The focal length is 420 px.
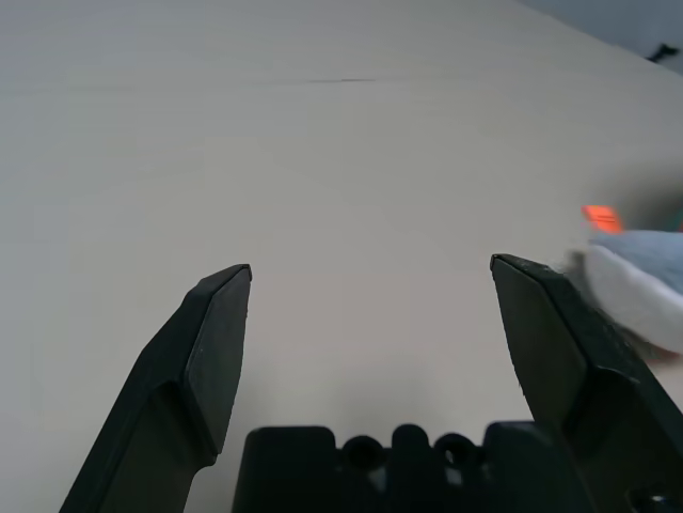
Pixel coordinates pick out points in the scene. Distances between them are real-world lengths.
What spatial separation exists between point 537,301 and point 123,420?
0.287ft

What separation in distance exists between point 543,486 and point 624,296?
9.20 inches

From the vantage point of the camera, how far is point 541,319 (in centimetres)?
9.5

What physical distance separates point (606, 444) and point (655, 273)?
20.5 centimetres

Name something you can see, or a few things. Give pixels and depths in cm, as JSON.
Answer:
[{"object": "plush charm", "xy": [645, 284], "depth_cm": 23.5}]

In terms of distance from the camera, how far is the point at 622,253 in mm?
252

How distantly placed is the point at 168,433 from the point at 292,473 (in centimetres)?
3.0

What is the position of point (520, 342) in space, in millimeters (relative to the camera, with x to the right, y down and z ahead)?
(43, 21, 105)

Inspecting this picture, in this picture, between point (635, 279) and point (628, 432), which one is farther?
point (635, 279)

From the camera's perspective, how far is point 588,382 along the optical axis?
0.08 metres

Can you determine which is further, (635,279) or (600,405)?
(635,279)

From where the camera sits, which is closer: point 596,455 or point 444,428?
point 596,455

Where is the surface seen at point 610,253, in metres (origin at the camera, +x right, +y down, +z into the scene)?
(0.161, -0.004, 0.255)

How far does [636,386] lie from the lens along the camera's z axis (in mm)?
71

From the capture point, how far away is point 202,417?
86 mm

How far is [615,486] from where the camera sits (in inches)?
2.92

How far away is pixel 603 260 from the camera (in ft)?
0.85

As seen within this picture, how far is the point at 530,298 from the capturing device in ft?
0.33
